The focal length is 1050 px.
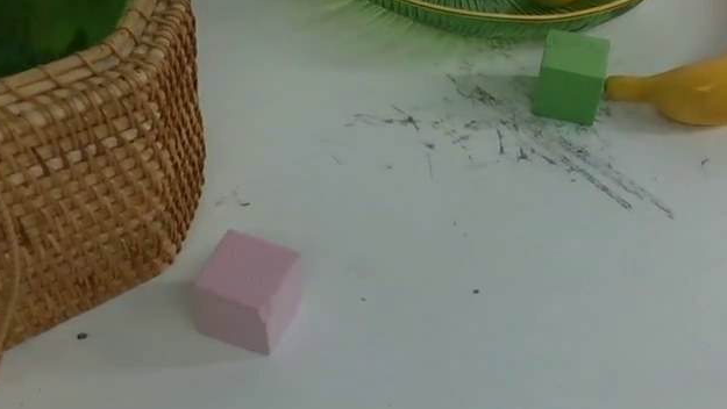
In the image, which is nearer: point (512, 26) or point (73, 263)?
point (73, 263)

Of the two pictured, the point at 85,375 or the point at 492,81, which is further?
the point at 492,81

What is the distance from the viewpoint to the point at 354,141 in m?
0.553

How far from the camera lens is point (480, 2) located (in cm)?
63.6

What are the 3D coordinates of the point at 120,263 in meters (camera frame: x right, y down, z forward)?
(-0.105, 0.026, 0.458)

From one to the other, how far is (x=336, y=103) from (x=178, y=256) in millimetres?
134

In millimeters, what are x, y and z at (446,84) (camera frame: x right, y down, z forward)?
(46, -67, 586)

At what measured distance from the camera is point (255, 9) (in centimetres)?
62.8

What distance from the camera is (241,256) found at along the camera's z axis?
45.1 cm

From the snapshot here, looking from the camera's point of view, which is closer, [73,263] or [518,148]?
[73,263]

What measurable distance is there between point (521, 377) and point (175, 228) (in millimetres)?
169

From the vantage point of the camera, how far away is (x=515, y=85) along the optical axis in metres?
0.588

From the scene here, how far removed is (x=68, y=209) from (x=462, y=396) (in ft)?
0.593

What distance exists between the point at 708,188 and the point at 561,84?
0.306 feet

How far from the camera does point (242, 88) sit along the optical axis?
0.581 m

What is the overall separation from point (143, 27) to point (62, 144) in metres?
0.058

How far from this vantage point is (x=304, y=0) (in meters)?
0.636

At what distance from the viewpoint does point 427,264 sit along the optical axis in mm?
496

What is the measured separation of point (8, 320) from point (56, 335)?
0.049 metres

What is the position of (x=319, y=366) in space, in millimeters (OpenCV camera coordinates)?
(-19, 70, 453)

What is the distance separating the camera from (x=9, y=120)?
1.255ft
